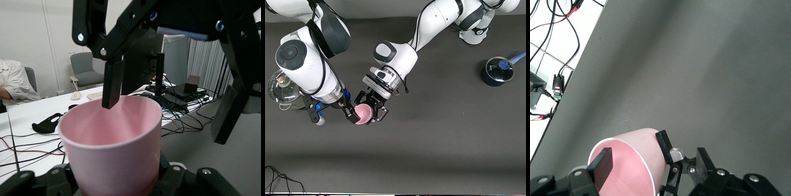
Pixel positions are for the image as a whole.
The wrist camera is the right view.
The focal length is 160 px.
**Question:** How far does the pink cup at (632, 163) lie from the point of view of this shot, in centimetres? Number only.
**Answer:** 19.8

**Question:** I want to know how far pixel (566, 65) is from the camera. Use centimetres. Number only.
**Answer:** 56.1

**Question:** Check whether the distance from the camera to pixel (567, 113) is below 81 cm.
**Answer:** Yes.

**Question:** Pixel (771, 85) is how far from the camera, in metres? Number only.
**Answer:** 0.479

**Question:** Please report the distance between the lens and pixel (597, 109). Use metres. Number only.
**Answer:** 0.568

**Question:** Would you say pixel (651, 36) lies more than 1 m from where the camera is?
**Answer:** No.

